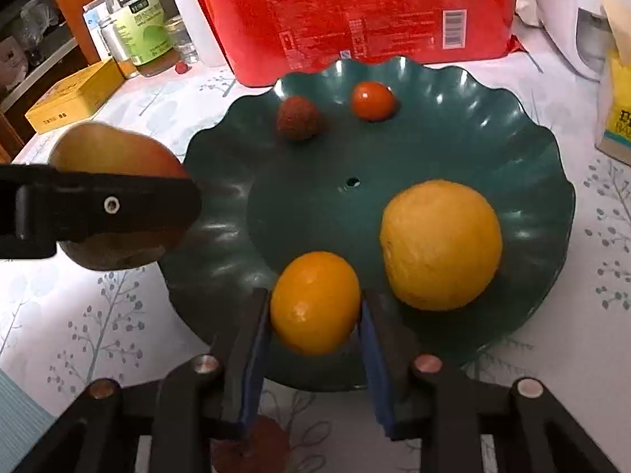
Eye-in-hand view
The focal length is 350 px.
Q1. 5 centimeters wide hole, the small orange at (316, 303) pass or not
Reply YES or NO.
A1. YES

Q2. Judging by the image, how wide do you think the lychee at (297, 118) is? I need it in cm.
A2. 3.3

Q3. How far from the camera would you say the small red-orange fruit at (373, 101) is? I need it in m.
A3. 0.225

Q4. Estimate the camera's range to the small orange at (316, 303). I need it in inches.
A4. 3.9

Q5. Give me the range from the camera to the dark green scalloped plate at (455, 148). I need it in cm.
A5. 20.5

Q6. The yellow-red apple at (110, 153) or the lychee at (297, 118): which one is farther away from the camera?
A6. lychee

